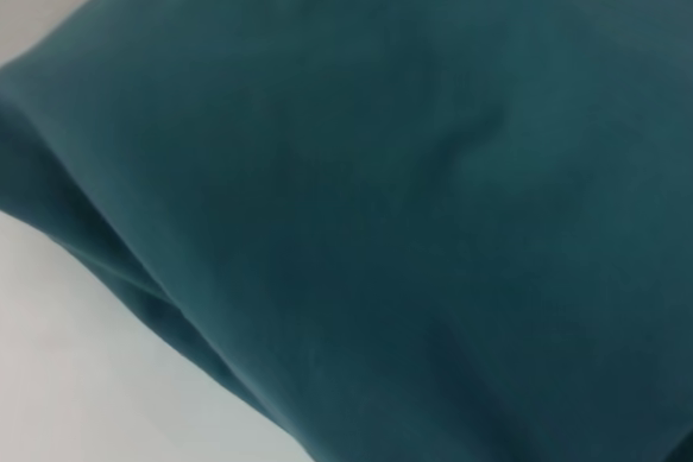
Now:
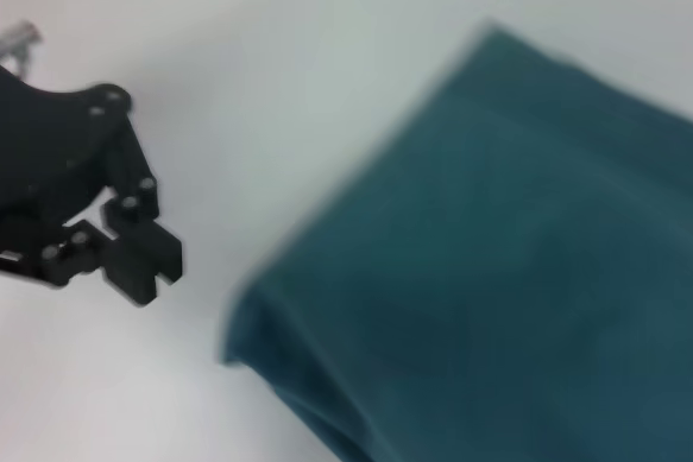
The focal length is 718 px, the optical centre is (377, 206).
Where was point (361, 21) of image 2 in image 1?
out of view
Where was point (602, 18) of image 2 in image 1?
out of view
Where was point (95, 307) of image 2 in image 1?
out of view
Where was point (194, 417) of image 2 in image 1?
[61, 433]
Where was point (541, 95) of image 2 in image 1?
out of view
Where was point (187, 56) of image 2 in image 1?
out of view
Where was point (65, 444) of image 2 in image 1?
out of view
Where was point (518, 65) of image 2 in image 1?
out of view
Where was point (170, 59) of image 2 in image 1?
out of view
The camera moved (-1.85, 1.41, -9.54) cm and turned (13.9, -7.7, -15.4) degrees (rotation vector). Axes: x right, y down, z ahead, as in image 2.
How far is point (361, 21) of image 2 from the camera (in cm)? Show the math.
In image 1: out of view, so can't triangulate
Depth by eye: about 45.5 cm
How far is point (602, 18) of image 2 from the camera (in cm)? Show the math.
In image 1: out of view, so can't triangulate
Depth by eye: about 42.0 cm
